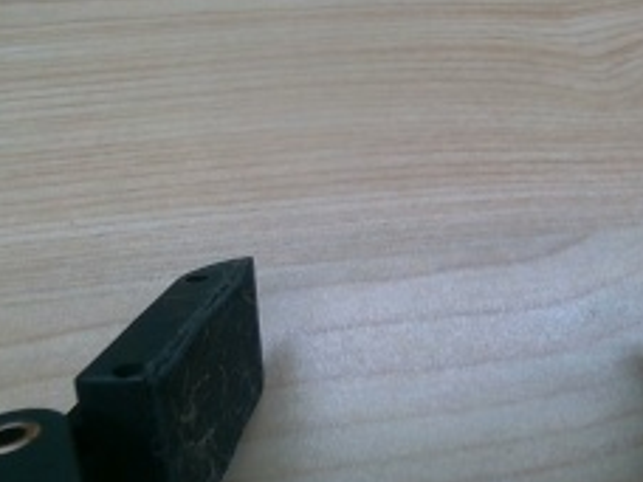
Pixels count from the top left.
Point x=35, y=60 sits 6.1 inches from the camera.
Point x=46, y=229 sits 5.1 inches from the camera.
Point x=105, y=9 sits 6.4 inches from the camera.
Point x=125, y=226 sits 5.0 inches from the camera.
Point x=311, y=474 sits 3.8 inches from the camera.
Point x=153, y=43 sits 6.1 inches from the camera.
